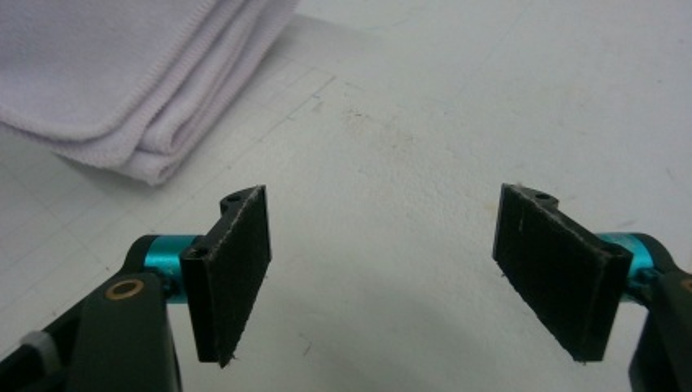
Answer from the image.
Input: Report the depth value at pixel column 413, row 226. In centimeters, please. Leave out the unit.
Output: 15.8
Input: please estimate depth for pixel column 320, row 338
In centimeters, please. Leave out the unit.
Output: 13.1
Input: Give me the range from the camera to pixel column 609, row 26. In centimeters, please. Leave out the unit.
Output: 24.7
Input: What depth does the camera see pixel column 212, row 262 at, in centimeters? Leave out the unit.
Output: 6.6
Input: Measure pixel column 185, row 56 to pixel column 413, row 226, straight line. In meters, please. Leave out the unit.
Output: 0.143
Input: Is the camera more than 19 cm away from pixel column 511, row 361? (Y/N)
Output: N.
